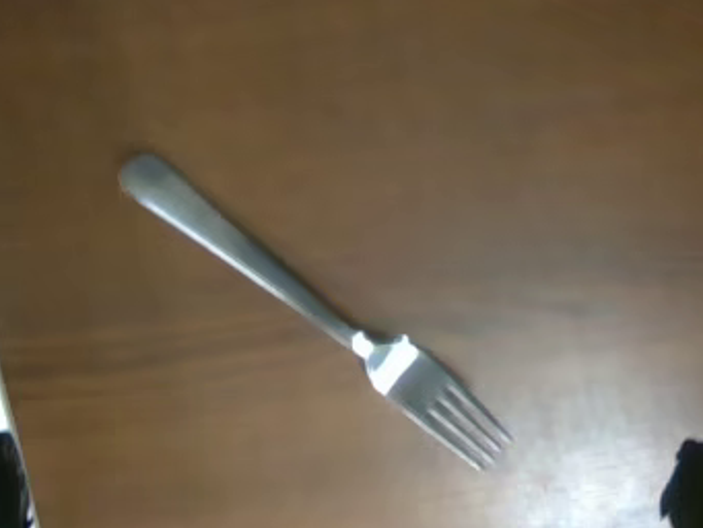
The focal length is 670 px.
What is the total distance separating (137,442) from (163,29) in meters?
0.17

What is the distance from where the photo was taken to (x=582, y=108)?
0.900 ft

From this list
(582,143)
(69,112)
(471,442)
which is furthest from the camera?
(471,442)

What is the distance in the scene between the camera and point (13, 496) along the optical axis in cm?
9.3

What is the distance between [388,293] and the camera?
0.926ft

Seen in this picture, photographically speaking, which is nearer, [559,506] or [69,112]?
[69,112]

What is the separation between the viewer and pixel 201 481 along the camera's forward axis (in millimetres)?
291

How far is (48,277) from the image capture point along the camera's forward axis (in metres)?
0.27

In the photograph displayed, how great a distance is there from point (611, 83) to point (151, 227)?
0.647 feet

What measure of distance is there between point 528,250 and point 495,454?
0.09 m

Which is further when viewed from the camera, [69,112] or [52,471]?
[52,471]

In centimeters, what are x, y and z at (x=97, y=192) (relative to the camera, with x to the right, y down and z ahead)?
(-10.0, -2.8, 26.1)

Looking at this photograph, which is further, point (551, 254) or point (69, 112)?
point (551, 254)

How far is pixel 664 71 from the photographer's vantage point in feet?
0.90

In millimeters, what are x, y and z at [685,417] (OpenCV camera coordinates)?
(153, 70, 310)

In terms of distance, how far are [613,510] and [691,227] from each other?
135 mm

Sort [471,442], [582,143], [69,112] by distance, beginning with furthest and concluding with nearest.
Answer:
[471,442], [582,143], [69,112]

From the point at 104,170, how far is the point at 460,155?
143 mm

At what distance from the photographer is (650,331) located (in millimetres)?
299

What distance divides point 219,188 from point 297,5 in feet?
0.26

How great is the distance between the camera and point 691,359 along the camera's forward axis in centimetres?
30.4

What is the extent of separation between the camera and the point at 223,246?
270 mm

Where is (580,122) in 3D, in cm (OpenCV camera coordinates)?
(9.5, -5.9, 27.5)
